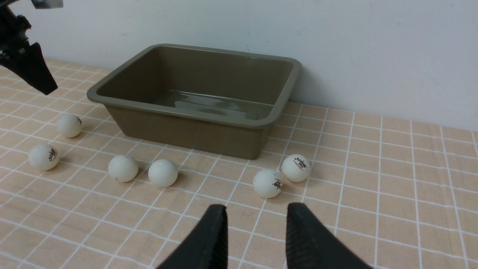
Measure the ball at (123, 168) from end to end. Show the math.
Real size ≈ 3.8 cm
Edge pixels: (123, 155), (123, 182)
Apparent size = 182 - 155 = 27 px
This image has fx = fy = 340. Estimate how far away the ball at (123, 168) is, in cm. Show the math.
Depth = focal length * real size / apparent size = 340 * 3.8 / 27 = 47.9 cm
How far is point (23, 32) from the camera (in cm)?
46.6
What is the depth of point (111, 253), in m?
0.403
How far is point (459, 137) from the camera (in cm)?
56.4
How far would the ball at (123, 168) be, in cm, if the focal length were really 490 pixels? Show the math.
Depth = focal length * real size / apparent size = 490 * 3.8 / 27 = 69.0 cm
